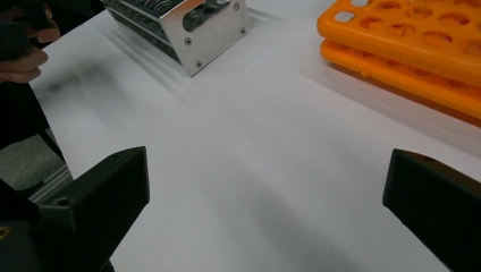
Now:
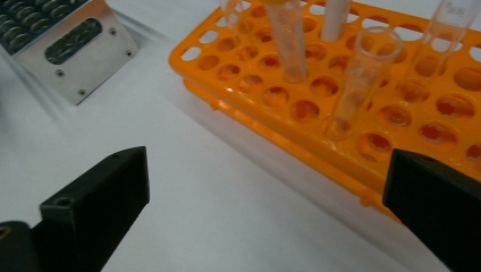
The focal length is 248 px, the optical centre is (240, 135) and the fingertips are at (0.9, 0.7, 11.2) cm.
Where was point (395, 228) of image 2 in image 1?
out of view
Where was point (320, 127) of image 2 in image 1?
out of view
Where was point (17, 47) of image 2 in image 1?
[162, 11]
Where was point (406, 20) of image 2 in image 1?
out of view
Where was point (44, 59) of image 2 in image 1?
[181, 25]
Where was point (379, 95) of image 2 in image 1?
out of view
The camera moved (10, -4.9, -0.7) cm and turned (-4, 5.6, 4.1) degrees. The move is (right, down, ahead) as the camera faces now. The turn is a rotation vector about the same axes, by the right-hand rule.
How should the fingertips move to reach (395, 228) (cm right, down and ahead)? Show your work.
Same point in image 1: out of view, so can't triangulate
Depth ≈ 15.2 cm
Right of the camera = (x − centre x) × depth / focal length = (395 − 240) × 15.2 / 248 = 9.5 cm
Down from the camera = (y − centre y) × depth / focal length = (228 − 135) × 15.2 / 248 = 5.7 cm
From the fingertips = (right, down, depth) − fingertips = (9.5, 5.7, 15.2) − (0.9, 0.7, 11.2) = (8.6, 5.0, 4.0) cm
Between the fingers? no
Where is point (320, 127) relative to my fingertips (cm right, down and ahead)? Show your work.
Same point in image 1: out of view, so can't triangulate
Depth ≈ 14.7 cm
Right of the camera = (x − centre x) × depth / focal length = (320 − 240) × 14.7 / 248 = 4.7 cm
Down from the camera = (y − centre y) × depth / focal length = (127 − 135) × 14.7 / 248 = -0.5 cm
From the fingertips = (right, down, depth) − fingertips = (4.7, -0.5, 14.7) − (0.9, 0.7, 11.2) = (3.8, -1.2, 3.5) cm
Between the fingers? no
